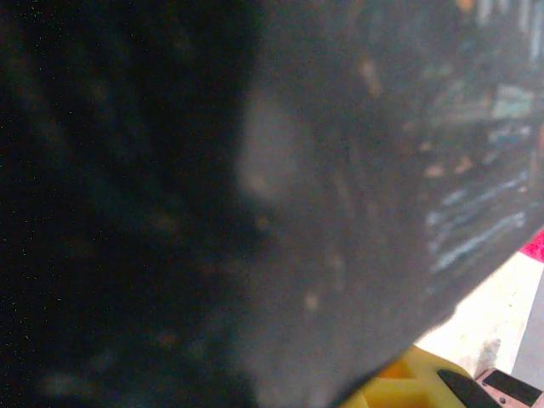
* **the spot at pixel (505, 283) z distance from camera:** 35.8 cm.
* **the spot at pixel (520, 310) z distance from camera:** 42.3 cm.
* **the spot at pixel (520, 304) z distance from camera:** 41.8 cm.
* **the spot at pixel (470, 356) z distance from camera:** 32.6 cm.
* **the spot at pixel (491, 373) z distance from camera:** 35.5 cm.
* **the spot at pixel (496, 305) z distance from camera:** 35.1 cm.
